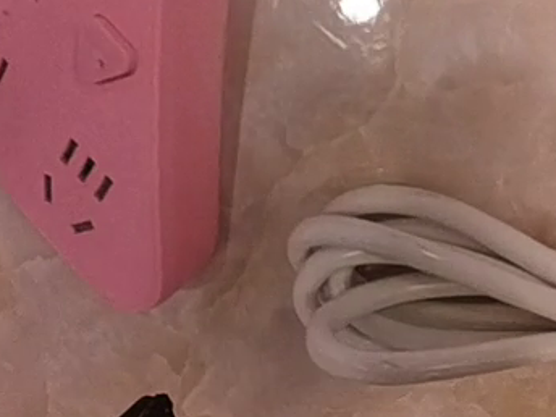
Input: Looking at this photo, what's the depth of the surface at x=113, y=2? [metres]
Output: Close to 0.113 metres.
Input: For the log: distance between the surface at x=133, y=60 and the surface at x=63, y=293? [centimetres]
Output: The distance is about 10.1 centimetres.
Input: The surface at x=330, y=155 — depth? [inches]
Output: That's 6.0 inches.
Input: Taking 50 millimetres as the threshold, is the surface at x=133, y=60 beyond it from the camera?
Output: Yes.
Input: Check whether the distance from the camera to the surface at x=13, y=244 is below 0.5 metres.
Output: Yes.
